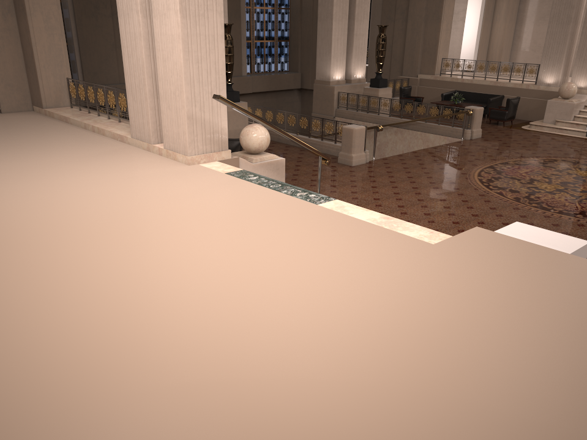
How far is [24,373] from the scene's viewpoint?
3.07 meters

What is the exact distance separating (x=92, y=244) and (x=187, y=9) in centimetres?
375

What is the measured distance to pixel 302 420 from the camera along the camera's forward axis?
2.72 metres

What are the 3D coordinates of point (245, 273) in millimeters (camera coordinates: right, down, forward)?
(-394, 439, 4422)

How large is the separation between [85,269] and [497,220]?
663 cm

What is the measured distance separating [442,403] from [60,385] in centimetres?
214

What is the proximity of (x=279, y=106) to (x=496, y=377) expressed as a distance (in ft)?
79.1

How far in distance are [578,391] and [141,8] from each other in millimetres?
7341

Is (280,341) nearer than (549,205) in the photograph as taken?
Yes

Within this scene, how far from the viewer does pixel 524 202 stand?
9732 millimetres

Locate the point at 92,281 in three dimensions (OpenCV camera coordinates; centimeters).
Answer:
(-159, 48, 424)

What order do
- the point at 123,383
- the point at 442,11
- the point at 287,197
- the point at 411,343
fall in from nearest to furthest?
the point at 123,383 < the point at 411,343 < the point at 287,197 < the point at 442,11

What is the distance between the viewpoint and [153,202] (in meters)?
6.19

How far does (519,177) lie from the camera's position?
11.4m

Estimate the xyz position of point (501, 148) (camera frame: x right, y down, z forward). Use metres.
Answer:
(5.30, -1.80, 14.04)

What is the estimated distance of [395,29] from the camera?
71.7ft

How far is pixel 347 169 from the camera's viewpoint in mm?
11760

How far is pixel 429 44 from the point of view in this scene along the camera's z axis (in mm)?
20909

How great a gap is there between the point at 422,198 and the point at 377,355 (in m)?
6.86

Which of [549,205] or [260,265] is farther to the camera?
[549,205]

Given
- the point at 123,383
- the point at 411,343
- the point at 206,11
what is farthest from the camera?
the point at 206,11

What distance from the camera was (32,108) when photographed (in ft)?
40.4

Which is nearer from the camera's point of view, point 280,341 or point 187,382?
point 187,382
